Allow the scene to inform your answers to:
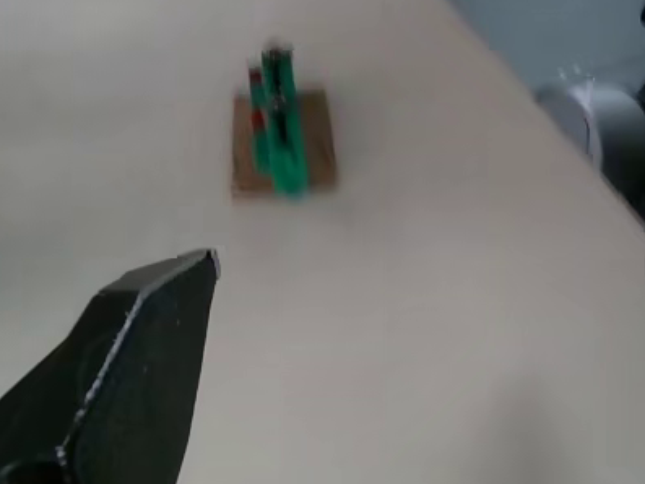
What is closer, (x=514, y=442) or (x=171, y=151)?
(x=514, y=442)

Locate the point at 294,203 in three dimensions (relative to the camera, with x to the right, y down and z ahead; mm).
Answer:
(-7, -10, 164)

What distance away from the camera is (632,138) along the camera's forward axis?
31.9cm

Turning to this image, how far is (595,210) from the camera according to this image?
0.514 feet

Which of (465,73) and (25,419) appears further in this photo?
(465,73)

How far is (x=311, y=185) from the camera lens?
167 mm

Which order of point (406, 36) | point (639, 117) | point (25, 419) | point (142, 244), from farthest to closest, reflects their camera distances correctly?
point (639, 117), point (406, 36), point (142, 244), point (25, 419)

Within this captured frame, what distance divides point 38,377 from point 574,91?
326 millimetres

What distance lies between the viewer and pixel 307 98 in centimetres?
18.6

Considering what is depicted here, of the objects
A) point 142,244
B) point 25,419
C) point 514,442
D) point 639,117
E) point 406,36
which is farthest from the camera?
point 639,117

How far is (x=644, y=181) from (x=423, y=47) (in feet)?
0.574

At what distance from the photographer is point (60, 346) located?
7.1 centimetres

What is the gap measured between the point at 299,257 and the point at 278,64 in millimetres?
56

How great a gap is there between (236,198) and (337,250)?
3.1 centimetres

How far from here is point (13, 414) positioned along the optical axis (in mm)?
64

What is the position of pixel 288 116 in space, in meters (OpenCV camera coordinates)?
(-0.009, -0.033, 0.169)

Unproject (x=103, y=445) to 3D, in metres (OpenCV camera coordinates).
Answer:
(-0.021, 0.020, 0.065)

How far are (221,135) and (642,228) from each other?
0.375 ft

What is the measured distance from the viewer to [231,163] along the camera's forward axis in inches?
6.83

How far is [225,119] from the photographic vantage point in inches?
7.25

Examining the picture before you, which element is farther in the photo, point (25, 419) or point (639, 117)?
point (639, 117)

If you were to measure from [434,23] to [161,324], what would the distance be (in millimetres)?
163

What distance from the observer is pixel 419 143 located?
0.174 m
